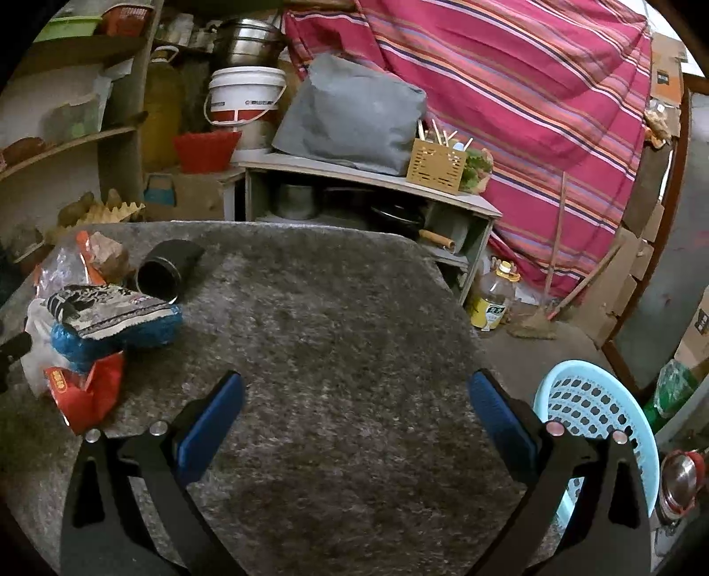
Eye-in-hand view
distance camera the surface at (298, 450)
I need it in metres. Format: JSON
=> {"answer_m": 0.158}
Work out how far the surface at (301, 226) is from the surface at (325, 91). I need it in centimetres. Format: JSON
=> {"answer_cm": 53.1}
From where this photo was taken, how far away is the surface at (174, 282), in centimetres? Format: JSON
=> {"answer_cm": 24.4}
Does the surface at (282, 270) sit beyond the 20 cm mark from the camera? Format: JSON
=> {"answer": true}
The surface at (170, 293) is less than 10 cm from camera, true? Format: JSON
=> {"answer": false}
